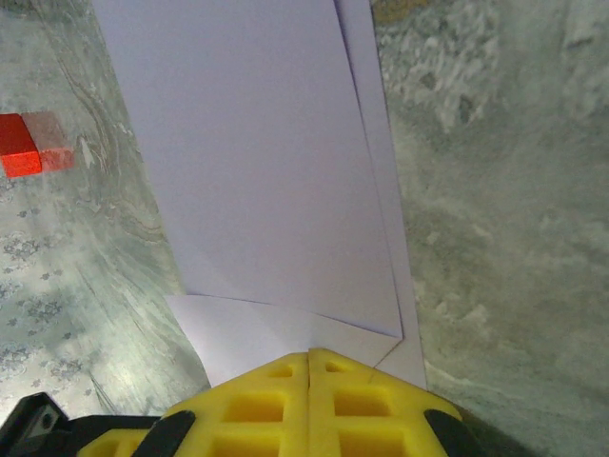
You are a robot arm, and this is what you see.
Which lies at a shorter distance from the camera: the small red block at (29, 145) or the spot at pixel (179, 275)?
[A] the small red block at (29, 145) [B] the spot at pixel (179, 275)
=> [B]
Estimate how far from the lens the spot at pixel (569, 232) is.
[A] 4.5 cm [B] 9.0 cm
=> [A]
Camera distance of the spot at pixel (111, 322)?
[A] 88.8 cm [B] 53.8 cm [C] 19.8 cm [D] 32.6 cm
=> [D]
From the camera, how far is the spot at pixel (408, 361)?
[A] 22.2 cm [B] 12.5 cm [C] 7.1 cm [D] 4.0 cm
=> [C]
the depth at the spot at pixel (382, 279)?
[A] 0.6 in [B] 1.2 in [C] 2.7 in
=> [C]
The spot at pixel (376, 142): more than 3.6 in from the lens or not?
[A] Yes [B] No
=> [B]
